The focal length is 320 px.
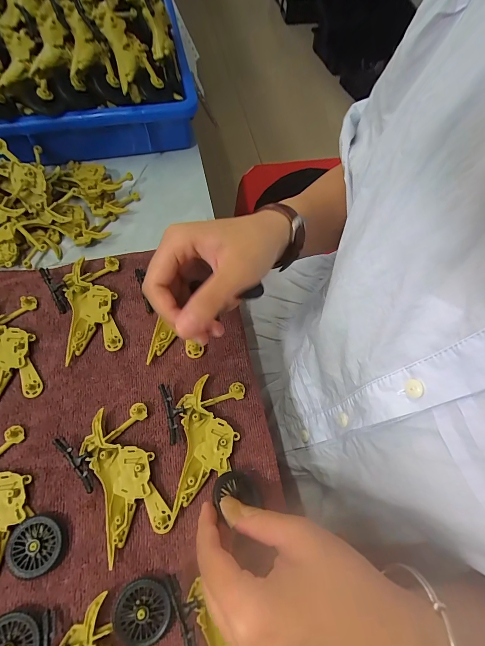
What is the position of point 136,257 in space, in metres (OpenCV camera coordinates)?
(-0.111, -0.068, 0.338)

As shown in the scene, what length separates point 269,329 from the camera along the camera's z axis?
38.9 centimetres

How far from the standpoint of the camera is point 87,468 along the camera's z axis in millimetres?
247

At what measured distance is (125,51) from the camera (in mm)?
331

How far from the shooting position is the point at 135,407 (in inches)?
10.54

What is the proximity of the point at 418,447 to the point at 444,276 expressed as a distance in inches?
3.95

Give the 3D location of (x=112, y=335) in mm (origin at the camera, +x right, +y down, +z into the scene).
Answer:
(-118, 11, 295)

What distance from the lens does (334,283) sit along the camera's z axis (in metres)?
0.24

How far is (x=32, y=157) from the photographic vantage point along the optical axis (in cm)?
35.6

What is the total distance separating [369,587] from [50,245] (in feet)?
1.25

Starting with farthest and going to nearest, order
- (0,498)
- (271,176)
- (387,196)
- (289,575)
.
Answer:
(271,176) > (0,498) > (387,196) > (289,575)

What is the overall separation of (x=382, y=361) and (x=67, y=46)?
425mm

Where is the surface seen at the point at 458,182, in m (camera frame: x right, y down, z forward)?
(0.111, -0.072, 0.167)

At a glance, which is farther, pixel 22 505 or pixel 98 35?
pixel 98 35

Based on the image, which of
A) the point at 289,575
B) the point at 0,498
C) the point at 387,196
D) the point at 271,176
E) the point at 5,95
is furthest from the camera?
the point at 271,176

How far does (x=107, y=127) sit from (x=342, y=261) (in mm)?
297

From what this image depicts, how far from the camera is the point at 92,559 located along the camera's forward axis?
0.760 ft

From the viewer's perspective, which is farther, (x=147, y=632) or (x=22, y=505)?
(x=22, y=505)

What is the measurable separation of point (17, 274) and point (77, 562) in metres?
0.26

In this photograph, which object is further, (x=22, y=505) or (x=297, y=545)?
(x=22, y=505)

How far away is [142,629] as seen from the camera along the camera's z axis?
211 mm

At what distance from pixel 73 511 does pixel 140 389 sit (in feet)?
0.33

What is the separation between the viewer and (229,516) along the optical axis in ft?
0.68
